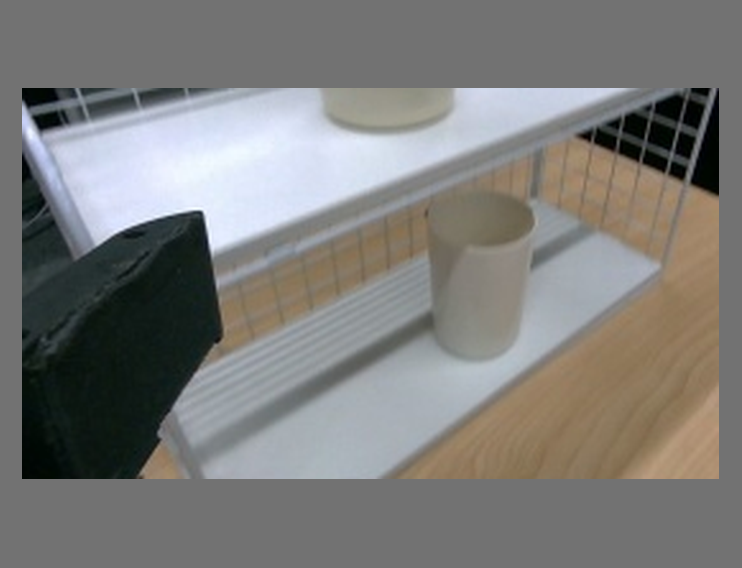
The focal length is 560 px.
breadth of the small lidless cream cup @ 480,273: 6 centimeters
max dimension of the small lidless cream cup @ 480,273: 12 centimeters
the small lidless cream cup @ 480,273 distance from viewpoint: 35 centimeters
